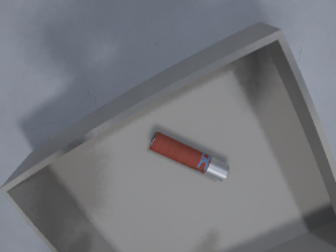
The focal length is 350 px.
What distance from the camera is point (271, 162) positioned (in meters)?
0.190

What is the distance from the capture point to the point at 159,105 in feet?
0.599

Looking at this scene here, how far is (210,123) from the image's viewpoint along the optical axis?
0.605 ft

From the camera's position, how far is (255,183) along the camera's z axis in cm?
19.6

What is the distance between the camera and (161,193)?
0.202 meters

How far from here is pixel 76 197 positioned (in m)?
0.206

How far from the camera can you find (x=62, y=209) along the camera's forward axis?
193 millimetres
